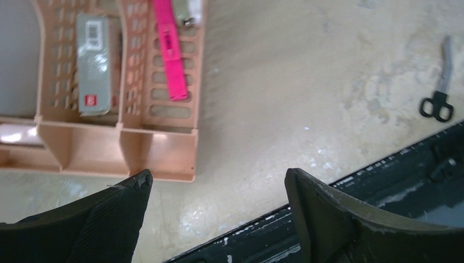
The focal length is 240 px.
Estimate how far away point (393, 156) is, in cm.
38.6
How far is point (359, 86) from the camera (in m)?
0.378
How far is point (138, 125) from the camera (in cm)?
31.5
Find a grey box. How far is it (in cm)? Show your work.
Pixel: (97, 27)
Edges: (98, 15), (98, 114)
Apparent size = 114 - 15 = 99 px
Physical size ≈ 11.4 cm
Depth = focal length × physical size / apparent size = 240 × 11.4 / 99 = 27.6 cm
